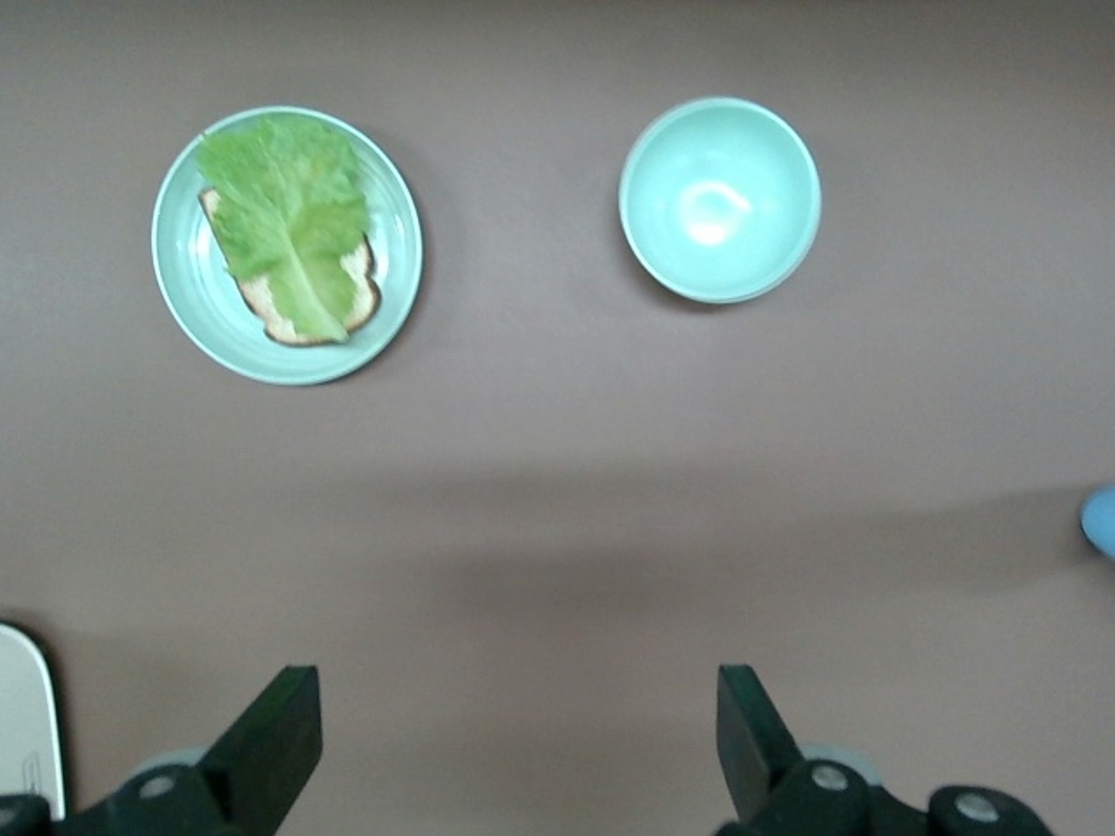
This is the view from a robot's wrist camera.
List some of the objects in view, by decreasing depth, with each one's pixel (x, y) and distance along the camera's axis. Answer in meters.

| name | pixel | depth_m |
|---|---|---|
| light green plate | [192, 279] | 0.511 |
| turquoise bowl | [720, 201] | 0.503 |
| bread slice | [256, 293] | 0.502 |
| green lettuce leaf | [291, 204] | 0.481 |

